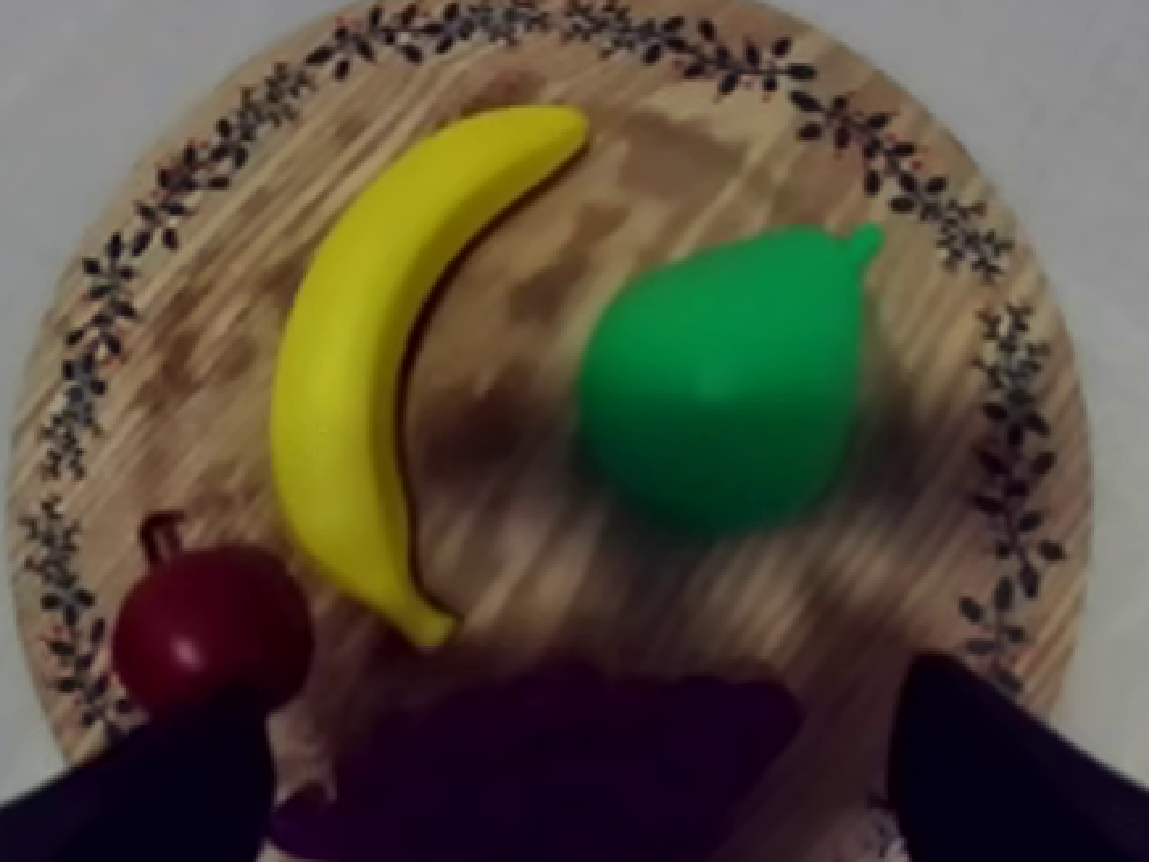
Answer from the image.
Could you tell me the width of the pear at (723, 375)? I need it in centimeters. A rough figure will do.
7cm

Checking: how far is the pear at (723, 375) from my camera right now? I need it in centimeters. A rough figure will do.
22cm

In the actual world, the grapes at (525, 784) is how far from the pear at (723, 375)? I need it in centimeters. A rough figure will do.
10cm

